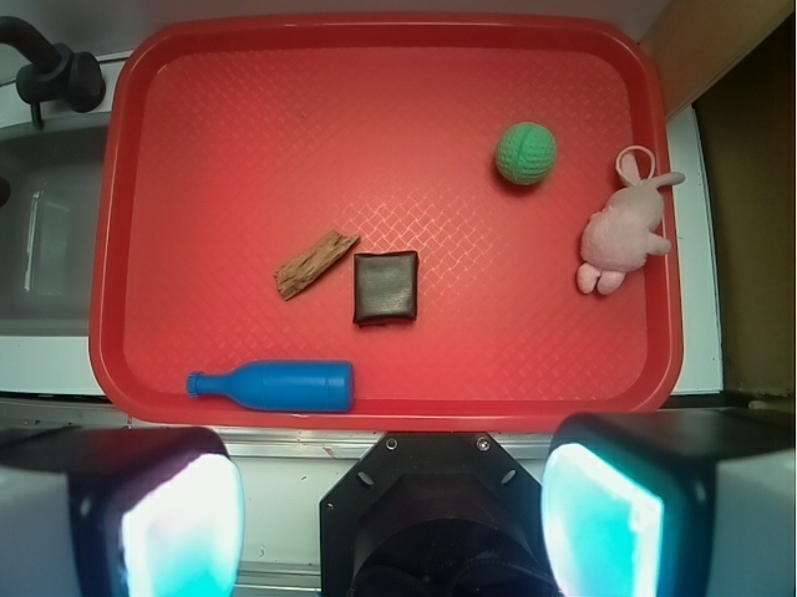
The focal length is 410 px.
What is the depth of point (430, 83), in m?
0.311
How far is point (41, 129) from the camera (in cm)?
32.5
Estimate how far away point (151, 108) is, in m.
0.315
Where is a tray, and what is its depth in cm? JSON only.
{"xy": [223, 149], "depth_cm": 30.9}
